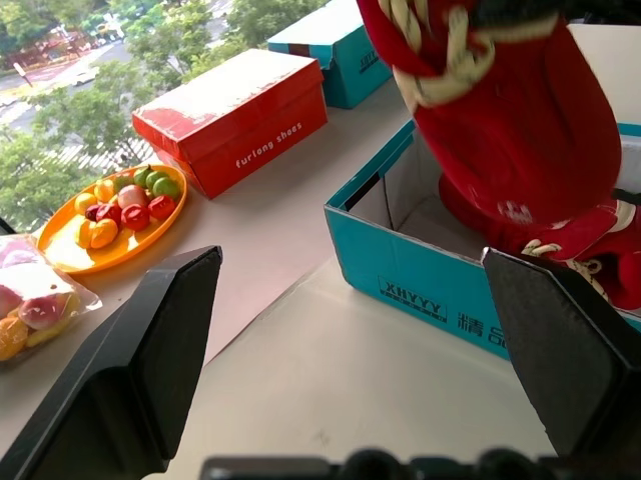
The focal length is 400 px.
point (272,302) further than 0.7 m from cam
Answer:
no
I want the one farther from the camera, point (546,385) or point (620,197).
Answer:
point (620,197)
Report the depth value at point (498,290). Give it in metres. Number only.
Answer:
0.096
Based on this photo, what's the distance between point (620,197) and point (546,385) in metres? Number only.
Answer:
0.243
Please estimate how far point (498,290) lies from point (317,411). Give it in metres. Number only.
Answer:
0.203
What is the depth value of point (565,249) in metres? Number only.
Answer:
0.260
